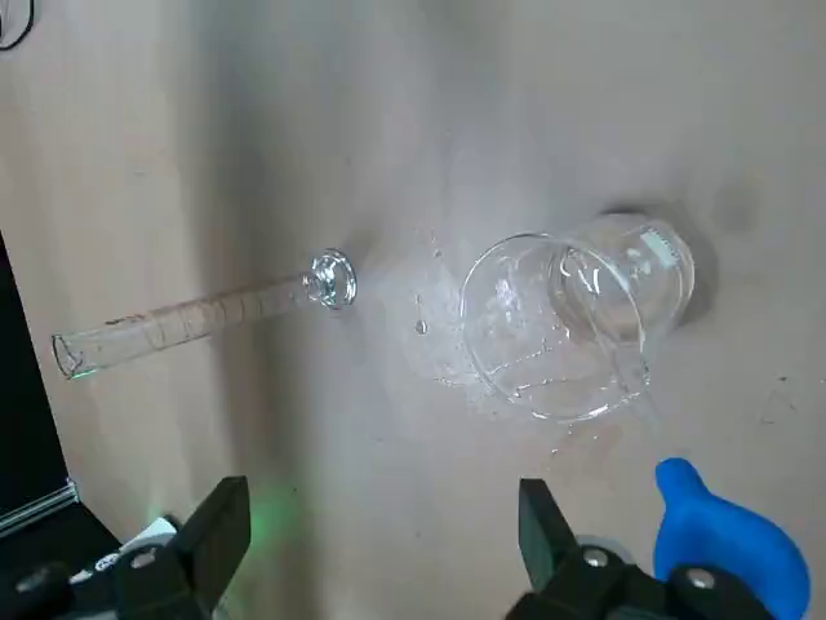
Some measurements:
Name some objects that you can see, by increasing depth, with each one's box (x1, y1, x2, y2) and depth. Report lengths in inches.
1. blue rubber bulb: [654, 459, 811, 620]; 5.7 in
2. glass graduated cylinder: [53, 249, 356, 378]; 19.1 in

